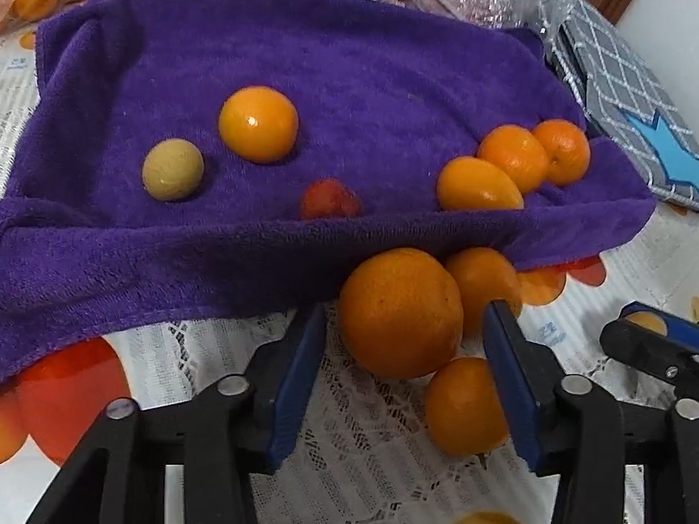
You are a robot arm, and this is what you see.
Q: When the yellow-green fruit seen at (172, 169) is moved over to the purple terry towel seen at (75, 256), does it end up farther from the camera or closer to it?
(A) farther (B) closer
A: B
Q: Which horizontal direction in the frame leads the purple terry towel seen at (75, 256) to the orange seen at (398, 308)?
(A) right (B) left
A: A
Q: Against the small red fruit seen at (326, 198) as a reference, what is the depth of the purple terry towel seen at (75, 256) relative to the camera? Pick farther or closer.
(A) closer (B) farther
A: A
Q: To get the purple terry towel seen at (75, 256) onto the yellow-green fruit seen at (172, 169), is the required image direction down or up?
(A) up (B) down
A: A
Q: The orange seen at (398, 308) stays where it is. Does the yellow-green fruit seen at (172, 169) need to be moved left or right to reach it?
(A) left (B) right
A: B
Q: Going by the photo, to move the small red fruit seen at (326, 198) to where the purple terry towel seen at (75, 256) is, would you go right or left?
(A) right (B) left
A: B
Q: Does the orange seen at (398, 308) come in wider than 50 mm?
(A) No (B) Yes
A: A
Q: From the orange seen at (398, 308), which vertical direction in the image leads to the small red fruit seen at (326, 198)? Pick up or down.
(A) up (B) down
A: A
